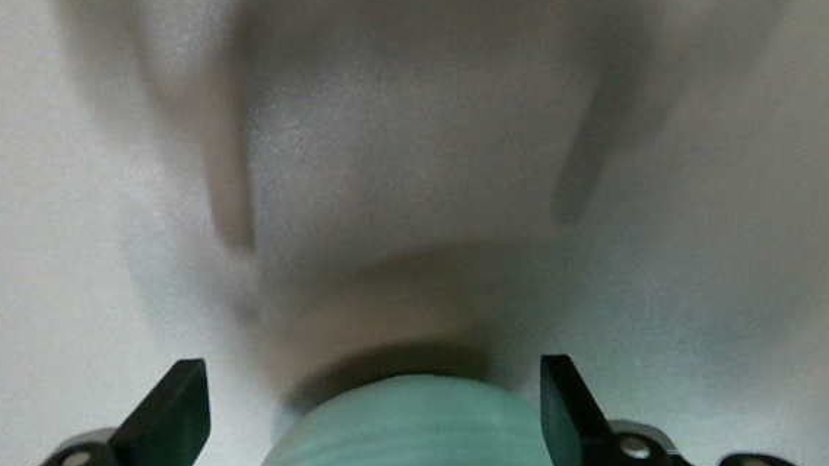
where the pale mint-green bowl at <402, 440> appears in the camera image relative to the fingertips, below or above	below
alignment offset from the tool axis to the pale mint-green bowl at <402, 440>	1 cm to the right, 2 cm down
